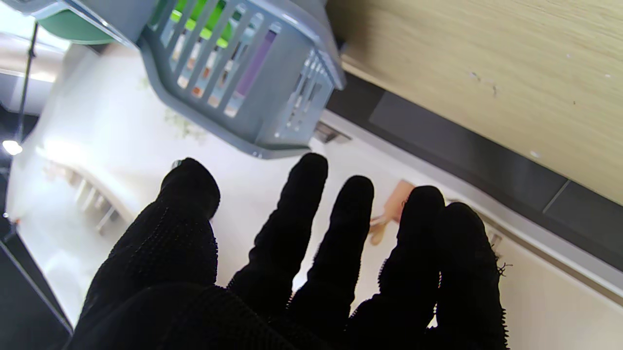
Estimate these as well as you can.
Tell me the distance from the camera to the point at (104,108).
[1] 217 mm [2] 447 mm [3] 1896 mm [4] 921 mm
4
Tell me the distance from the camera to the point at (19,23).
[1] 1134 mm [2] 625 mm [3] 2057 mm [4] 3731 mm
3
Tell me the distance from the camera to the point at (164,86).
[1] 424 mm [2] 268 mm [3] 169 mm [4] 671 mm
2
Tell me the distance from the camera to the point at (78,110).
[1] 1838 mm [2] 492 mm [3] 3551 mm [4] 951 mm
4
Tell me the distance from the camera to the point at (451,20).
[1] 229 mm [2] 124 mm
1
